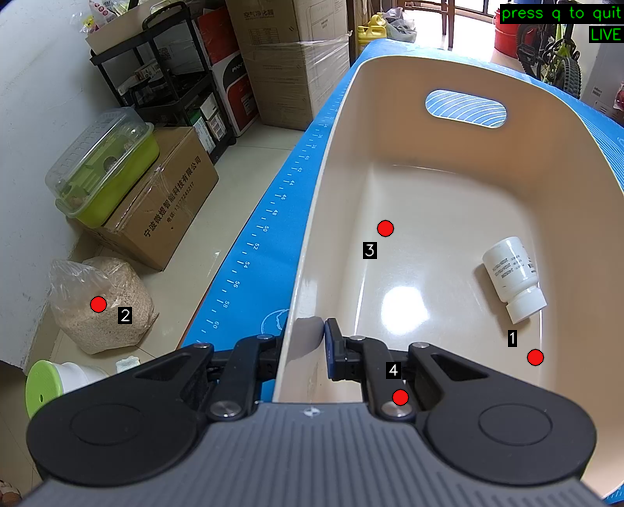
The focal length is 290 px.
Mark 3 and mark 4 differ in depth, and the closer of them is mark 4.
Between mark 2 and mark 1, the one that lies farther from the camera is mark 2.
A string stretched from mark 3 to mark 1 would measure 6.8 inches.
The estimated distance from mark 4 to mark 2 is 30.6 inches.
